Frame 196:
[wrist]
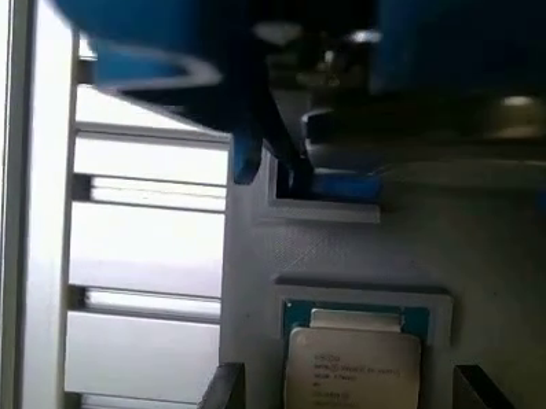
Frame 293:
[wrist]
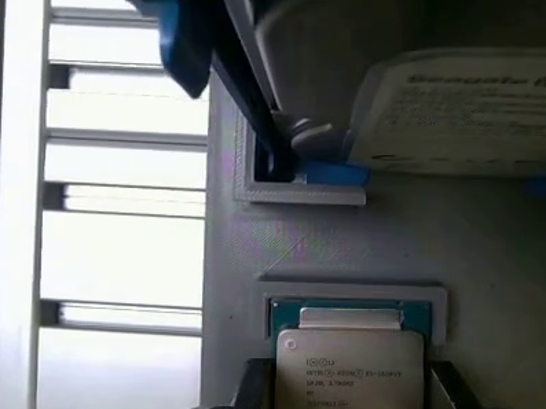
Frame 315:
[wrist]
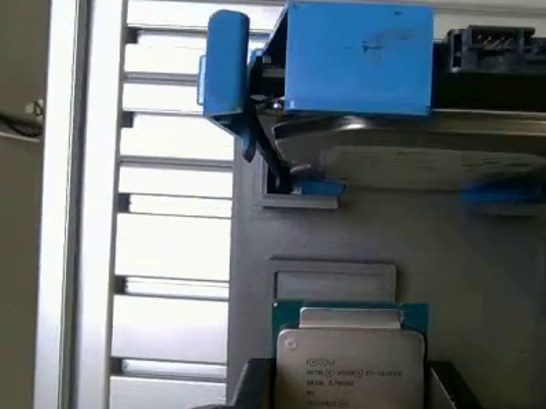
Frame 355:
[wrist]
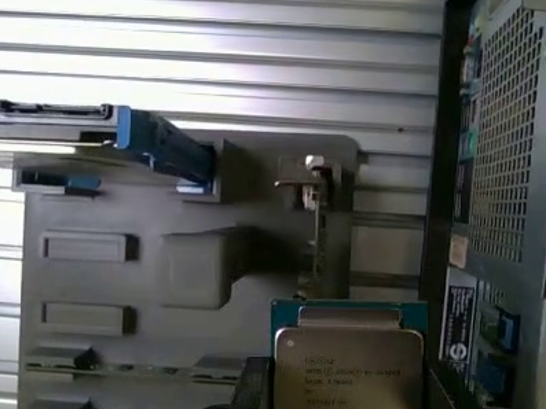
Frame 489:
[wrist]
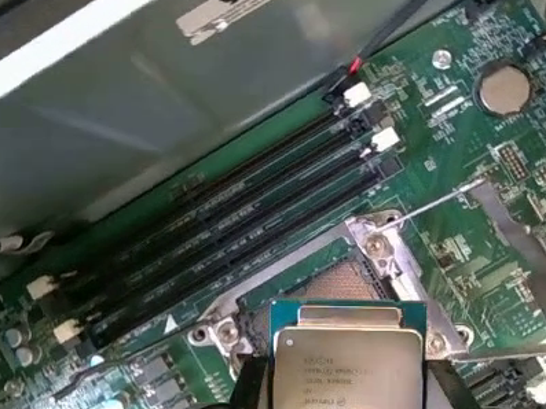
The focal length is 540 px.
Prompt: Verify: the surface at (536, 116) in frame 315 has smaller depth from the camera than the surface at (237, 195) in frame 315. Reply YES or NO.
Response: YES

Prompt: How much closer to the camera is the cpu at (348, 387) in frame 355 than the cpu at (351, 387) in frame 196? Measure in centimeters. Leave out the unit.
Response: 2.4

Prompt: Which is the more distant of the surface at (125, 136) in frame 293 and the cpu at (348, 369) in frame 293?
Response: surface at (125, 136) in frame 293

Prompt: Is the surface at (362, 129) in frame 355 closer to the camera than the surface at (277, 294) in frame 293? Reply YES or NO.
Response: NO

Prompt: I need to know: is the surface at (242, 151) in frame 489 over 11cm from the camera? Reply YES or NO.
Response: YES

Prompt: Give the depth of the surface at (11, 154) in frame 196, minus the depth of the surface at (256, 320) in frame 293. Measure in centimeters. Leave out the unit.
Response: 2.9

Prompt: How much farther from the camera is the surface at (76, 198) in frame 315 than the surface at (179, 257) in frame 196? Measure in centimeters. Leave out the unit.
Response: 7.0

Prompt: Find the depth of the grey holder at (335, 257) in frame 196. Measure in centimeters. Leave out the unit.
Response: 17.2

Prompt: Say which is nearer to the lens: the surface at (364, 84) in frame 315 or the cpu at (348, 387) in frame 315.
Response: surface at (364, 84) in frame 315

